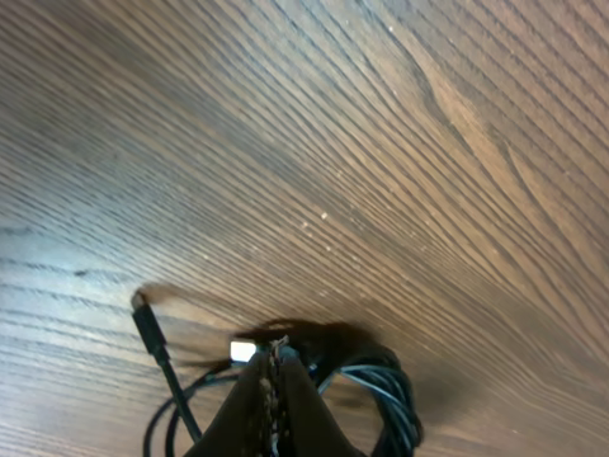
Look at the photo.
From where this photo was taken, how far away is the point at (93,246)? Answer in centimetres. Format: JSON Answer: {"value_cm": 18.3}
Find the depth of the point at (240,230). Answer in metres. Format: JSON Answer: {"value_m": 0.198}
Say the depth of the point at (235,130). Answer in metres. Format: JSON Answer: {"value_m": 0.175}
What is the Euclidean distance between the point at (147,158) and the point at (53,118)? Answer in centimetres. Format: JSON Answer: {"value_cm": 3.8}
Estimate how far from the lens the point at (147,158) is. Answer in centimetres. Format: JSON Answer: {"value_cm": 17.1}
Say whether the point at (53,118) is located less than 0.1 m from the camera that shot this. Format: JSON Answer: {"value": false}
